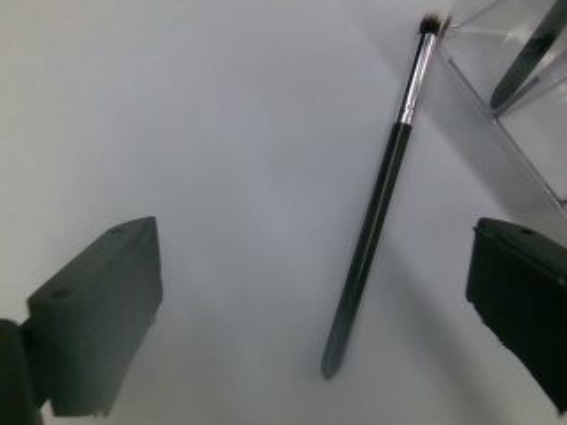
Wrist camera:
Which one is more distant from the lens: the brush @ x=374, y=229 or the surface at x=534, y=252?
the brush @ x=374, y=229
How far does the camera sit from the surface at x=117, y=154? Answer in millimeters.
169 mm
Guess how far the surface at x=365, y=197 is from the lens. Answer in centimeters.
15.5 cm
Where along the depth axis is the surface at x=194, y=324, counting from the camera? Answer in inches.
6.1 in
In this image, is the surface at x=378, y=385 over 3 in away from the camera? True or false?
true
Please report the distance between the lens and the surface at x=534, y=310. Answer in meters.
0.075 m
